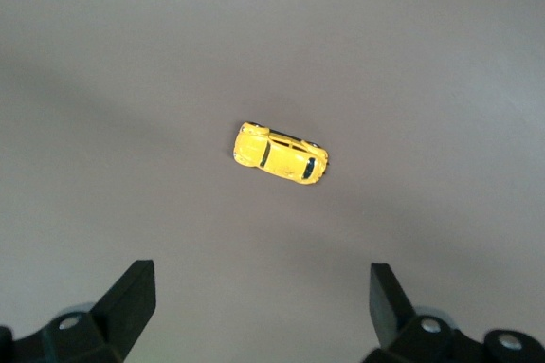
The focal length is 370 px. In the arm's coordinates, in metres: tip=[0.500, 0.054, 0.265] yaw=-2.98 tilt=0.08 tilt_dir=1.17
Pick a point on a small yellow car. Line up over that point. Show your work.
Small yellow car: at (297, 159)
Going straight down, the gripper lands at: (286, 154)
Error right in the image ≈ 0.011 m
Error up in the image ≈ -0.006 m
Image right, in the arm's axes = (cos(yaw), sin(yaw)) = (cos(-2.98), sin(-2.98)) = (-0.987, -0.161)
Image up, in the arm's axes = (-sin(yaw), cos(yaw)) = (0.161, -0.987)
Move = error right × image right + error up × image up = 0.011 × (-0.987, -0.161) + (-0.006) × (0.161, -0.987) = (-0.012, 0.004) m
New position = tip + move = (0.500, 0.054) + (-0.012, 0.004) = (0.488, 0.058) m
Length of the move = √((-0.012)² + 0.004²) = 0.013 m
Lined up before the move (within 0.02 m)? 0.013 < 0.02, so yes
